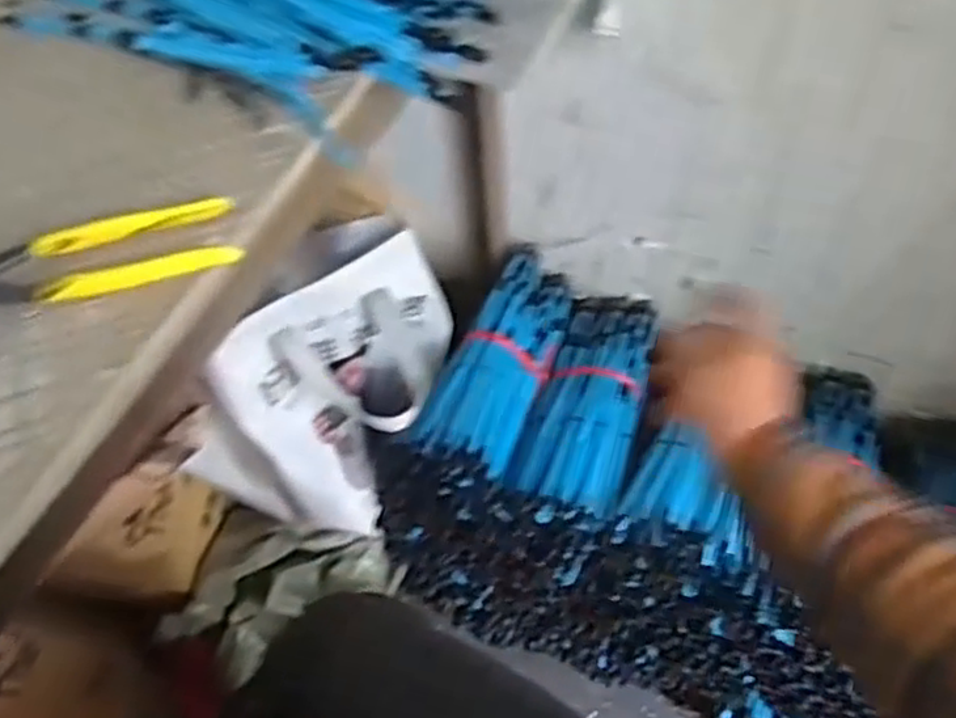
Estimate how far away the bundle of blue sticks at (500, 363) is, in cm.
93.9
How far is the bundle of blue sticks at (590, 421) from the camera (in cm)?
92.7
